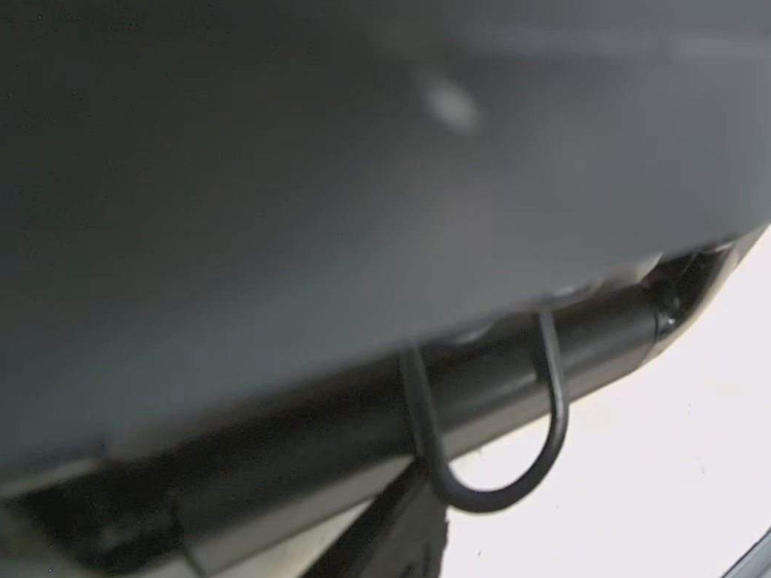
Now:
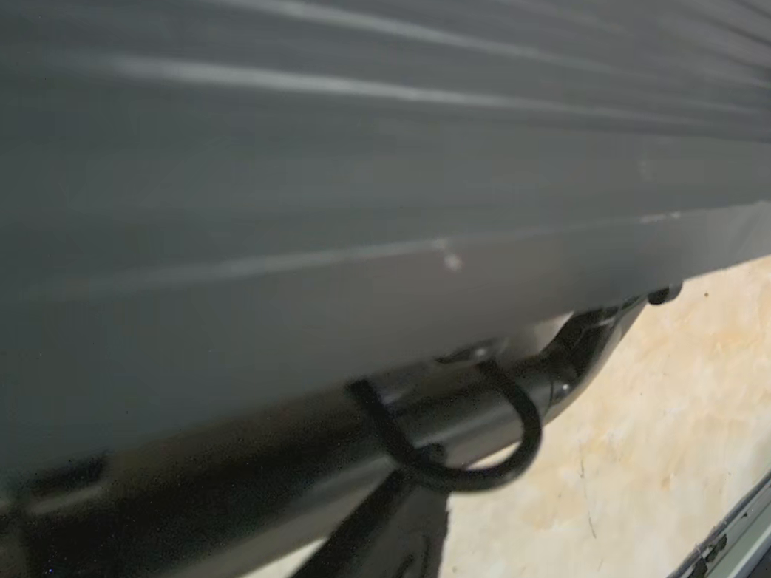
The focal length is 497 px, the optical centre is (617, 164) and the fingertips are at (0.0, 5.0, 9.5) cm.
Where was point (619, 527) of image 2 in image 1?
[726, 463]
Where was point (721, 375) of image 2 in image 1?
out of view
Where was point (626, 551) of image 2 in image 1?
[736, 486]
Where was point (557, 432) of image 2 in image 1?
[664, 367]
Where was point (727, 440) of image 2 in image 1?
out of view
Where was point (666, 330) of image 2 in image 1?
out of view
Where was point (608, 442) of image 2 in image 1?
[720, 374]
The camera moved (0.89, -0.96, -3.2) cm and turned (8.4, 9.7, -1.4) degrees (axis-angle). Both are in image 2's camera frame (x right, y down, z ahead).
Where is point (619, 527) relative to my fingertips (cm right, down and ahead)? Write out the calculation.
In image 1: (726, 463)
Lens distortion: small, but non-square pixels can throw off triangulation
Estimated depth: about 19.8 cm
Right of the camera: about 0.1 cm
Down from the camera: about 13.5 cm
From the fingertips = (right, down, depth) - fingertips = (0.1, 13.5, 19.8) - (0.0, 5.0, 9.5) = (0.1, 8.5, 10.3) cm
Between the fingers? no
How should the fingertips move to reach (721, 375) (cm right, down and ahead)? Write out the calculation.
In image 1: out of view, so can't triangulate
Estimated depth: about 25.8 cm
Right of the camera: about 5.3 cm
Down from the camera: about 10.3 cm
From the fingertips = (right, down, depth) - fingertips = (5.3, 10.3, 25.8) - (0.0, 5.0, 9.5) = (5.3, 5.3, 16.3) cm
Between the fingers? no
